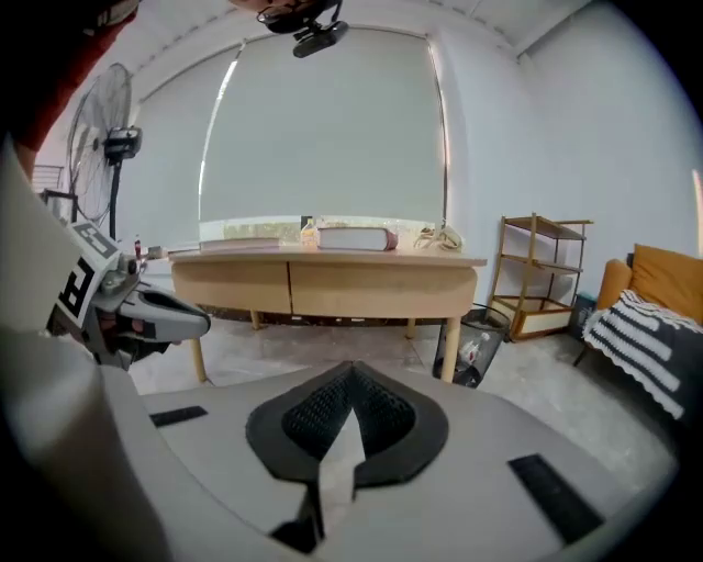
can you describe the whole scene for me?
a light wooden desk with some items on top stands in front of a large pale window blind in a white-walled room. to the right there's a wastebasket, a small wooden shelf and an orange chair with a black and white striped cloth, while a big fan stands on the left. parts of a gripper, including a dark pointed piece, fill the bottom of the view.
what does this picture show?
it's a fisheye view of a white room with a wooden desk in front of a big covered window, plus a fan, a shelf and an orange chair, with gripper parts in the foreground.
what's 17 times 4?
it's 68
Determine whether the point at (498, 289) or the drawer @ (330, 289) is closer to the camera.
The drawer @ (330, 289)
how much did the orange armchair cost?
i can't tell its price from a photo.
